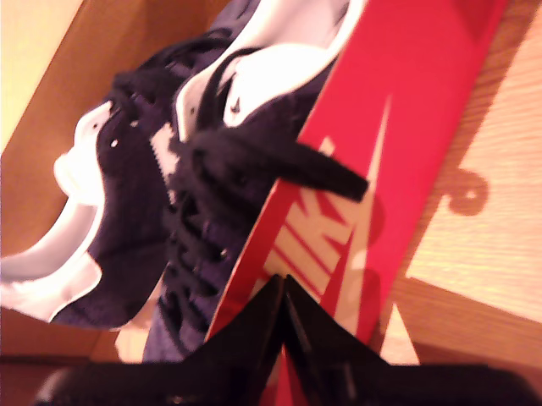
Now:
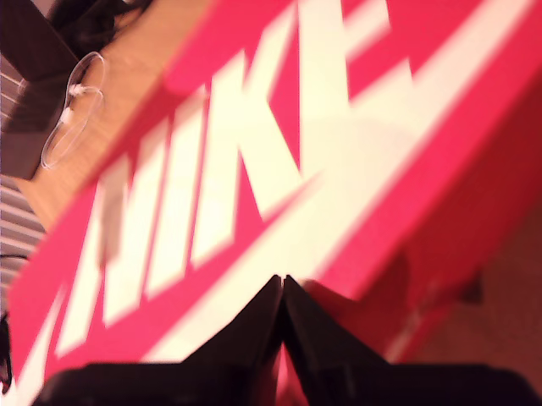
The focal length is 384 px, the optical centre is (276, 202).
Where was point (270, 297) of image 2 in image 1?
on the gripper
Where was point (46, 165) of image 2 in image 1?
out of view
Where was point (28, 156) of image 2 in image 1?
out of view
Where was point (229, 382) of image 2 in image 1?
on the gripper
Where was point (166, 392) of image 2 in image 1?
on the gripper
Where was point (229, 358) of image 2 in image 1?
on the gripper
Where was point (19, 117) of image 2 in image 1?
out of view
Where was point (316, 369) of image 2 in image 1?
on the gripper
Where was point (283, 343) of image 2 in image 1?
on the gripper
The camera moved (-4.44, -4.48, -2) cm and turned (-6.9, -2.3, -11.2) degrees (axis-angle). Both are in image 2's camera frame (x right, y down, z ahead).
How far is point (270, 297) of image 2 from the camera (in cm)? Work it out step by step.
Same point in image 1: it moves with the camera, so can't triangulate
Depth by eye ≈ 11.0 cm
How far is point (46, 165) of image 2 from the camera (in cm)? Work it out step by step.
Same point in image 1: out of view, so can't triangulate
Depth by eye ≈ 68.1 cm
